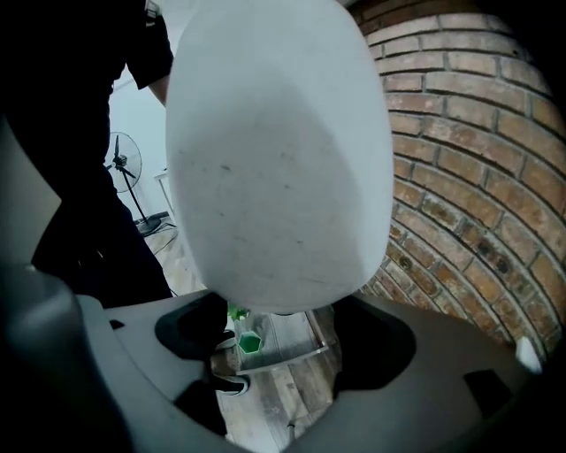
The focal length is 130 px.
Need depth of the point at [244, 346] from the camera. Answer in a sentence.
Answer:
The depth is 32.9 centimeters.
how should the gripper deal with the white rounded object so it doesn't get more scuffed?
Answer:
hold it gently with the soft dark tips and keep it clear of the brick wall.
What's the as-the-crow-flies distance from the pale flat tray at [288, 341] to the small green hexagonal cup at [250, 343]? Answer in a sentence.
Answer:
They're about 13.2 centimeters apart.
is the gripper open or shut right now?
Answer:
it's open, with a clear gap between the two dark tips.
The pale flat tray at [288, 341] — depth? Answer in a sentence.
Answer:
It's about 38.6 centimeters away.
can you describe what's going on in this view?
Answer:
a big white rounded object fills the upper middle of the view, just past the dark-tipped gripper. there's a curved-looking brick wall on the right and a person in dark clothes on the left. behind them you can see a standing fan and a wood-look floor.
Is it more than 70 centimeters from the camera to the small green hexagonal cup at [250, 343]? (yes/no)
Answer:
No
